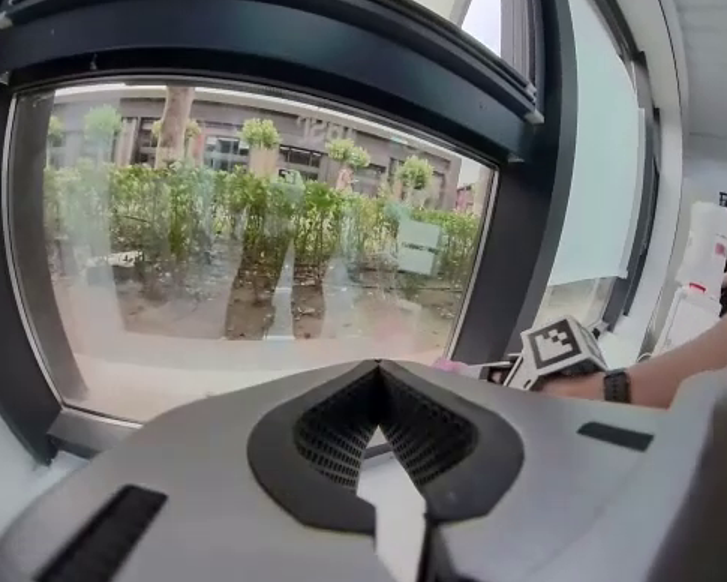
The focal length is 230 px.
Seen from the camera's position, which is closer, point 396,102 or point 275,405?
point 275,405

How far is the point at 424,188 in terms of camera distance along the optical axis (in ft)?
1.13

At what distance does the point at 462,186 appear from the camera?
36.0 centimetres

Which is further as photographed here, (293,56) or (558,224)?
(558,224)

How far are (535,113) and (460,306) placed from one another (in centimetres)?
39.7

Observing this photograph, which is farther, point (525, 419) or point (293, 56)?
point (293, 56)

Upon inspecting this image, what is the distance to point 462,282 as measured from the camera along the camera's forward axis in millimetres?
455

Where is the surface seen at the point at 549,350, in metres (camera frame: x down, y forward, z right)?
(0.074, 0.208, 0.204)

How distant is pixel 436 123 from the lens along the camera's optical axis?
24.9cm

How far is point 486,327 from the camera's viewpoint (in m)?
0.43

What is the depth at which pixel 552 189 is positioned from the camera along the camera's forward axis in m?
0.27

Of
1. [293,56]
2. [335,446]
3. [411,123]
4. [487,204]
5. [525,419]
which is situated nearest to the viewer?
[525,419]

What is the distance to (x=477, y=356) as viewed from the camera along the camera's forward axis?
453 mm

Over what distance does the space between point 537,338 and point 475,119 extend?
293 mm

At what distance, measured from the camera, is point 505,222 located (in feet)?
1.19

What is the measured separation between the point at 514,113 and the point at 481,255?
268mm

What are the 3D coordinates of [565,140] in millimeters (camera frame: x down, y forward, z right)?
(-237, 240, 337)

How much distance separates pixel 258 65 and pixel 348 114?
13.0cm

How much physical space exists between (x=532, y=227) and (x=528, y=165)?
110mm

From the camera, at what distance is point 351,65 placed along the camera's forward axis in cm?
15.9

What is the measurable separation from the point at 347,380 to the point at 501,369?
263mm

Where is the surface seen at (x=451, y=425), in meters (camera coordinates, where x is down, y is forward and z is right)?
(0.045, 0.068, 0.028)

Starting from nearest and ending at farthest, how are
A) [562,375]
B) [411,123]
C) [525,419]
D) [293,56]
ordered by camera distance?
1. [525,419]
2. [293,56]
3. [562,375]
4. [411,123]
